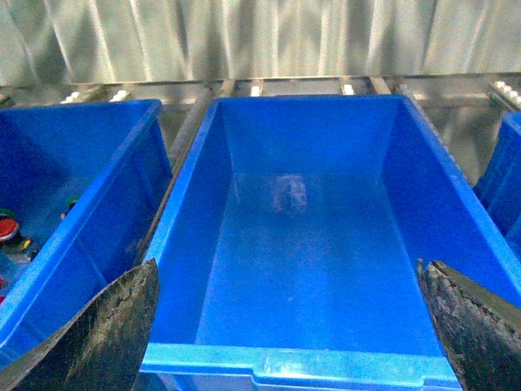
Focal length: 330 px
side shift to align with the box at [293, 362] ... Right: 1.5 cm.
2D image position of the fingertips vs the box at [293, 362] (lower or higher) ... Higher.
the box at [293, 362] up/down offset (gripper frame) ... Down: 14.4 cm.
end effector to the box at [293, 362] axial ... 6.4 cm.
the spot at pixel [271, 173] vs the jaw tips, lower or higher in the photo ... Higher.
